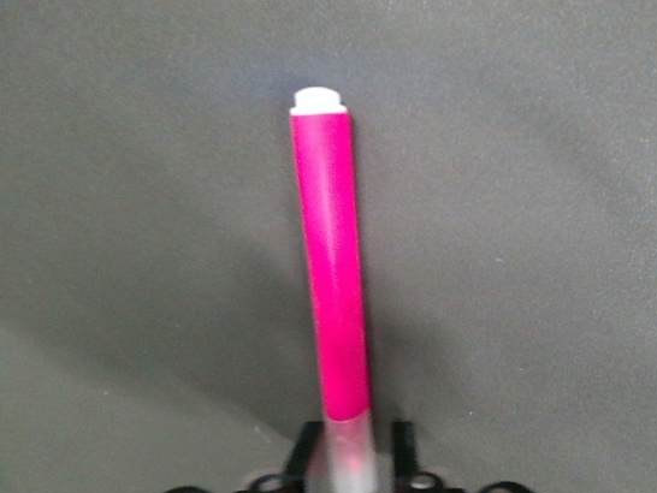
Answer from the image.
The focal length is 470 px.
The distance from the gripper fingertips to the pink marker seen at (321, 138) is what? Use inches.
4.4in, roughly.

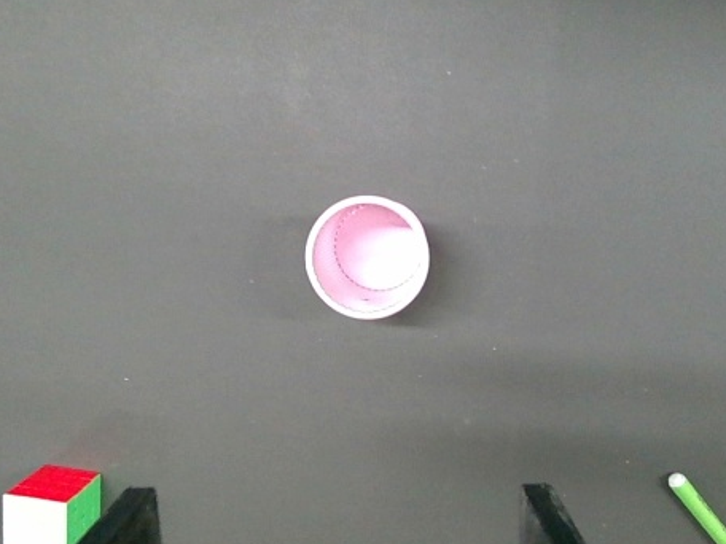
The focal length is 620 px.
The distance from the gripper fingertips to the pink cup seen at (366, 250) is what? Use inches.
15.2in, roughly.

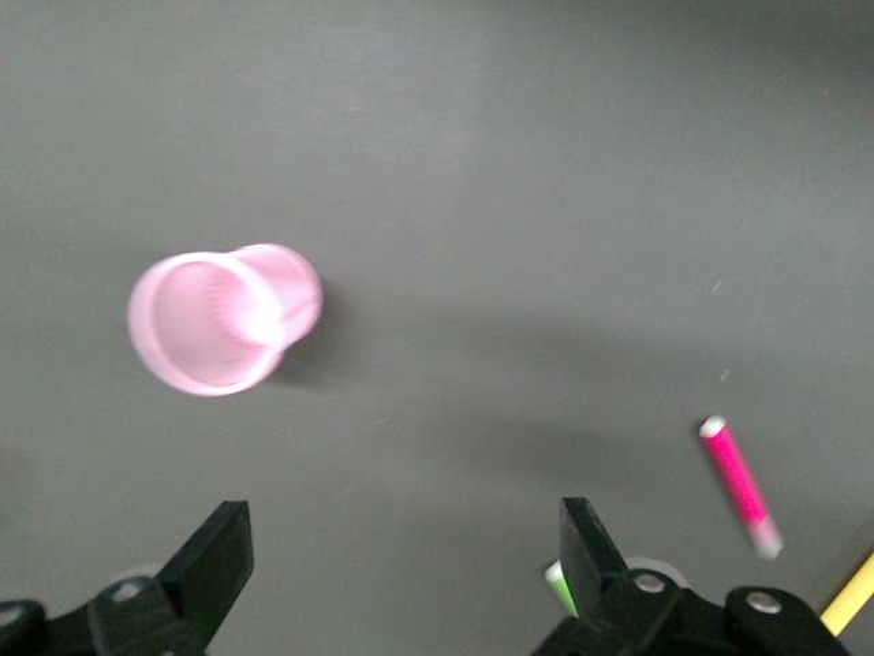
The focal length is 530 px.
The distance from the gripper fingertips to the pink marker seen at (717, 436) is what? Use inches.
13.4in, roughly.

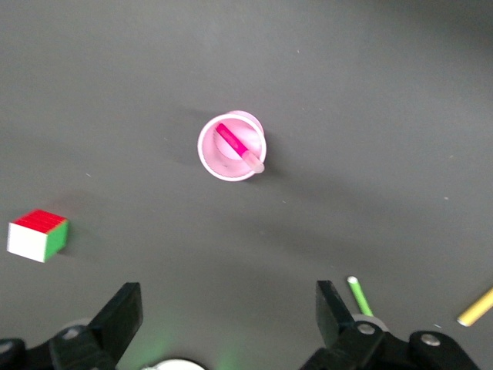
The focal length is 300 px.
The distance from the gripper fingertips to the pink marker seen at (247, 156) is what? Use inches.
11.8in, roughly.

